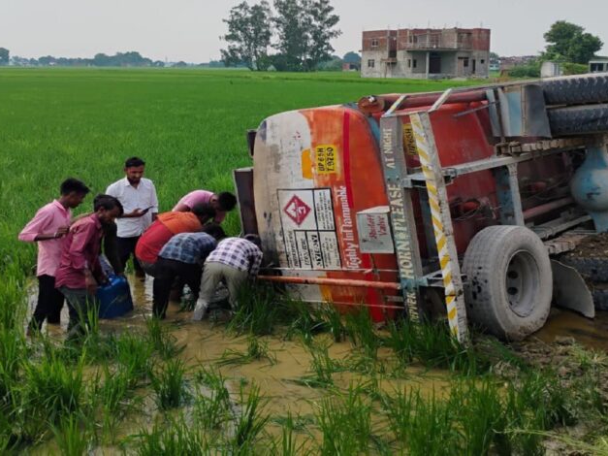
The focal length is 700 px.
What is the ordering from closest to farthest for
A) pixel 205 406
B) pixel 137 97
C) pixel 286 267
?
1. pixel 205 406
2. pixel 286 267
3. pixel 137 97

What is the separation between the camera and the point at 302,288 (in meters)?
5.66

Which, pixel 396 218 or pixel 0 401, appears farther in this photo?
pixel 396 218

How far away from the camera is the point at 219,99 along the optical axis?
35.6 m

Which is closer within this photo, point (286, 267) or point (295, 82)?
point (286, 267)

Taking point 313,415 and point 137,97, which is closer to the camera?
point 313,415

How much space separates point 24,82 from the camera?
2116 inches

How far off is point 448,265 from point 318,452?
5.56 feet

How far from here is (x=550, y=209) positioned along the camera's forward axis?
6.08 meters

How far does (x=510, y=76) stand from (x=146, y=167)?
47.5 metres

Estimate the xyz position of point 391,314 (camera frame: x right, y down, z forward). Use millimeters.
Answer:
(647, 643, 5203)

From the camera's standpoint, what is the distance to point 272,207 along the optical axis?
5701mm

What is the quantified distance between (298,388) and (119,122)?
19.8 meters

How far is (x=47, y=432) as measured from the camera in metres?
3.80

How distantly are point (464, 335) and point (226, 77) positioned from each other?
225 ft

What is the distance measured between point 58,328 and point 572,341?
3.95 m

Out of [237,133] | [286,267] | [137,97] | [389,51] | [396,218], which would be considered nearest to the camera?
[396,218]

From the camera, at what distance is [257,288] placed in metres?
5.76

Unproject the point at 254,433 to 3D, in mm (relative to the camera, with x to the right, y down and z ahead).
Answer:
(-251, 1041, 3583)

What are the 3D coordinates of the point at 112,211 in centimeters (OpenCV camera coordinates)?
(-141, -13, 526)

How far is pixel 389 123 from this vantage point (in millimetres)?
4833

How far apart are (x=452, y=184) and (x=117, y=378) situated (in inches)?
109

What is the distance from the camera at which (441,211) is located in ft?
15.3
